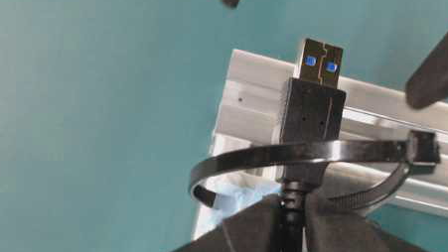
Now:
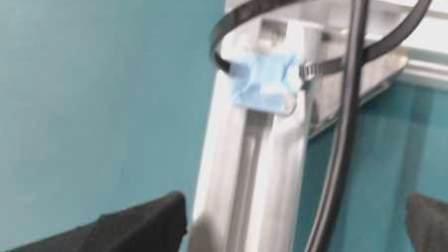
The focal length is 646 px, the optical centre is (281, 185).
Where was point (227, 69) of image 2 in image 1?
[211, 205]
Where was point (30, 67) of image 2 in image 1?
[8, 173]
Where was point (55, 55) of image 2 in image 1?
[35, 160]
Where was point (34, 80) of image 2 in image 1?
[11, 187]
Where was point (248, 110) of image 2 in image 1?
hidden
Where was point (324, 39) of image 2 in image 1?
hidden
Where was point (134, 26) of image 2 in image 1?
[119, 132]
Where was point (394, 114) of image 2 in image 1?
hidden
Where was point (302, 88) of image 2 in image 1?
hidden
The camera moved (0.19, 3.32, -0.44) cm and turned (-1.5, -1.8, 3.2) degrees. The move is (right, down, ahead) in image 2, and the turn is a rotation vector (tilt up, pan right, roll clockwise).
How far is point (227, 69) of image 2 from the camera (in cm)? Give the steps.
Same point in image 1: (211, 205)
Lens distortion: small
Without the rotation = (211, 205) rotated by (1.5, 1.8, -3.2) degrees = (232, 191)
Shift in y = 191 - 69 = 122 px
Pixels from centre = 191 - 185 = 6 px
Depth = (focal length * move down - pixels from centre * move ahead) / shift = (646 * 3.32 - 6 * (-0.44)) / 122 = (2144.72 - (-2.64)) / 122 = 2147.36 / 122 = 17.6 cm
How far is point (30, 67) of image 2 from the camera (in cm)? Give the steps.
Same point in image 1: (8, 173)
Lens distortion: small
Without the rotation = (8, 173) rotated by (1.5, 1.8, -3.2) degrees = (31, 171)
Shift in y = 171 - 67 = 104 px
Pixels from centre = 171 - 185 = -14 px
Depth = (focal length * move down - pixels from centre * move ahead) / shift = (646 * 3.32 - (-14) * (-0.44)) / 104 = (2144.72 - 6.16) / 104 = 2138.56 / 104 = 20.6 cm
